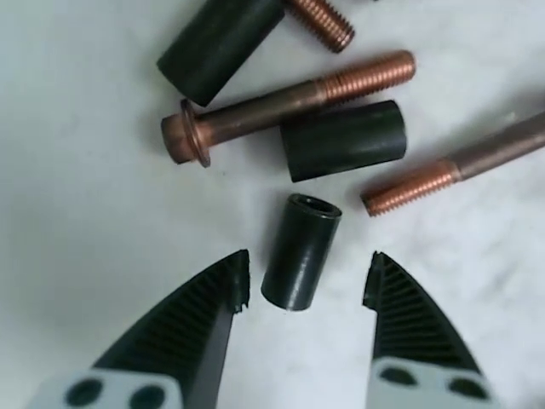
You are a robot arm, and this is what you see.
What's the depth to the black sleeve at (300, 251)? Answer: Somewhere near 0.126 m.
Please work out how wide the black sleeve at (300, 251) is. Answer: About 0.018 m across.
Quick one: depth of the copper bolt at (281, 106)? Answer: Its depth is about 0.117 m.
